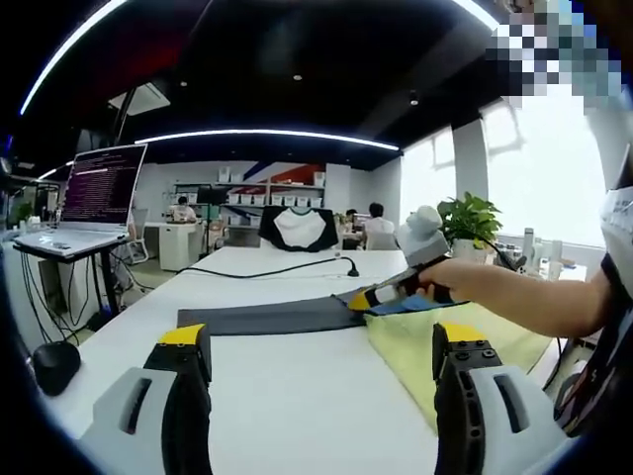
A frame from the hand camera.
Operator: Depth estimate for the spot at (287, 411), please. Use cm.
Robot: The depth is 13.5 centimeters.
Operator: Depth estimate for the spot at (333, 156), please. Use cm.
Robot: The depth is 523.2 centimeters.
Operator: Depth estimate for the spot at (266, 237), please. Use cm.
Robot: The depth is 118.5 centimeters.
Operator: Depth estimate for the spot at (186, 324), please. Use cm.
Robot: The depth is 25.3 centimeters.
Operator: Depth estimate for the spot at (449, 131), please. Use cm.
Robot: The depth is 270.1 centimeters.
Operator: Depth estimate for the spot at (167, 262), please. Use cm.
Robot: The depth is 268.2 centimeters.
